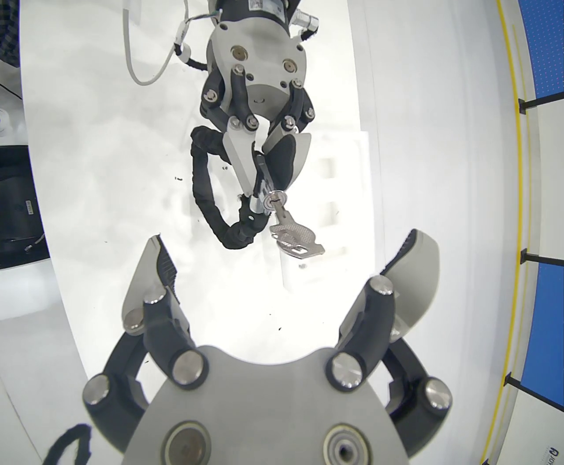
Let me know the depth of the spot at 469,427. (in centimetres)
195.1 centimetres
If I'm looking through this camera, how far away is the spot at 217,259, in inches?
15.4 inches
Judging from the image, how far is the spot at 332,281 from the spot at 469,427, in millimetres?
3252 millimetres
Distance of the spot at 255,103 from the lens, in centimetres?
16.6 centimetres
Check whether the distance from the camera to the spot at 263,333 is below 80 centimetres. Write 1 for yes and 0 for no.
1
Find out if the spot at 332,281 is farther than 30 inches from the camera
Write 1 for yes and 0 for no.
0
